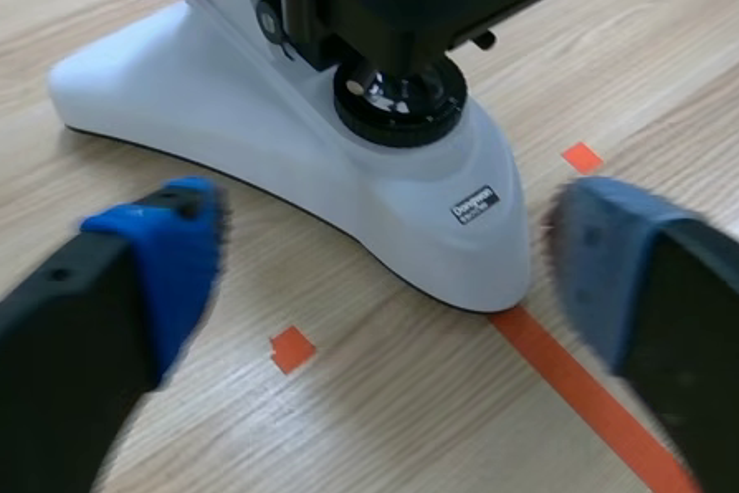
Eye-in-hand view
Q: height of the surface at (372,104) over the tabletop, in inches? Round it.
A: 3
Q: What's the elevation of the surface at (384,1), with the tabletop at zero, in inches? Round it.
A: 7
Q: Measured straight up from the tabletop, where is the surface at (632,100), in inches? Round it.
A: 0
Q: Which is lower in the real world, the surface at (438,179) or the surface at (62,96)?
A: surface at (62,96)
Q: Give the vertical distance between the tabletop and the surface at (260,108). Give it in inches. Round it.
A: 2
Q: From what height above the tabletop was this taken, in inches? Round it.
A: 12
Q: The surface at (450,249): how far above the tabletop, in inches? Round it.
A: 2
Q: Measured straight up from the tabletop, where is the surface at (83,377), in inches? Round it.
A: 8
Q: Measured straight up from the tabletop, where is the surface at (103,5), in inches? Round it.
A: 0
